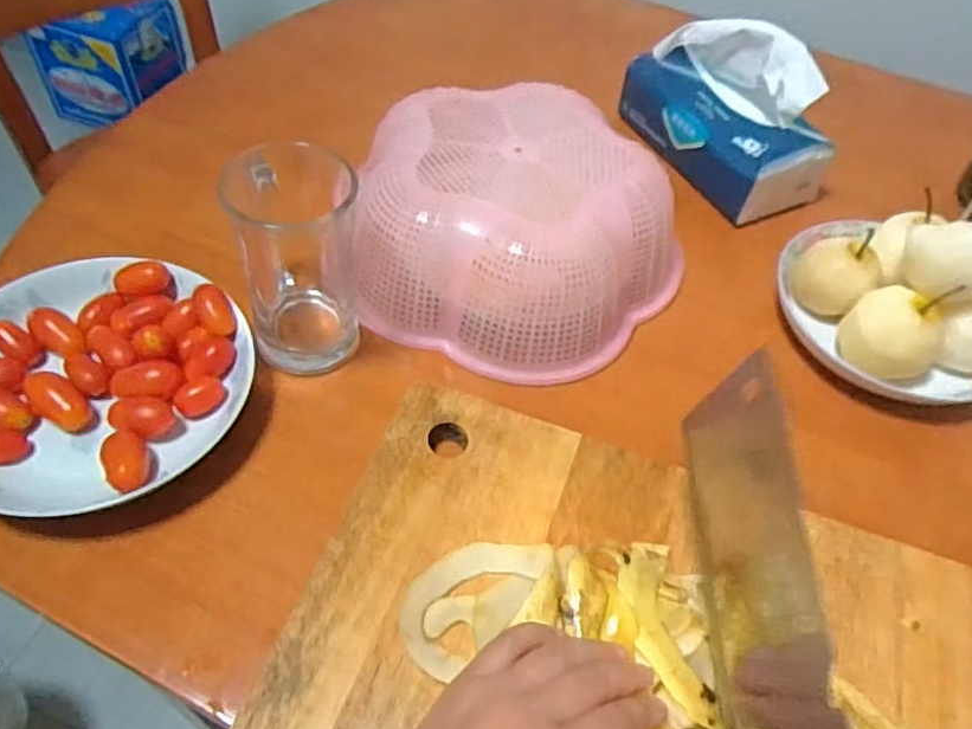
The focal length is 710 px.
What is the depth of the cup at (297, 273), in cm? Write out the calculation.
Edge pixels: (291, 141), (292, 376)
Actual size ≈ 15.0 cm
Size in the image = √((292 − 291)² + (376 − 141)²) = 235 px
Distance from the camera = focal length × actual size ÷ size in the image = 710 × 15.0 ÷ 235 = 45.3 cm
